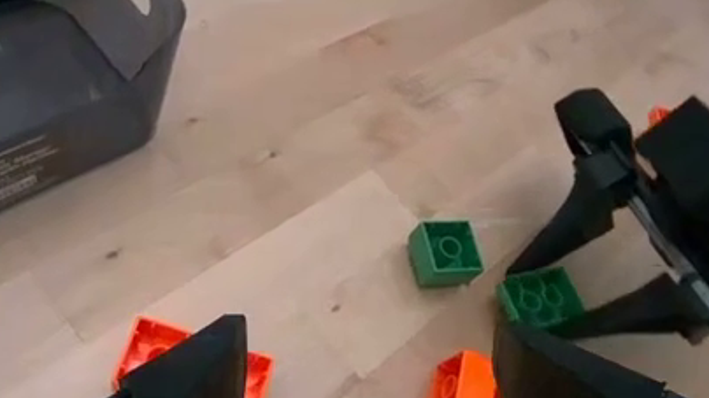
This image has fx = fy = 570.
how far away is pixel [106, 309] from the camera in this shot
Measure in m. 0.263 m or so.
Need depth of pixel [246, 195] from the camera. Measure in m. The camera is 0.324 m from pixel [246, 195].
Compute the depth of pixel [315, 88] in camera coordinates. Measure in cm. Approximately 38.5 cm.
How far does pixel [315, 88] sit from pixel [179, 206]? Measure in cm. ~12.9 cm
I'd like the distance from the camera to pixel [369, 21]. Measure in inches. 17.3 in.
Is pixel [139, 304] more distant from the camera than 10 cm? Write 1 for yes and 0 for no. 1
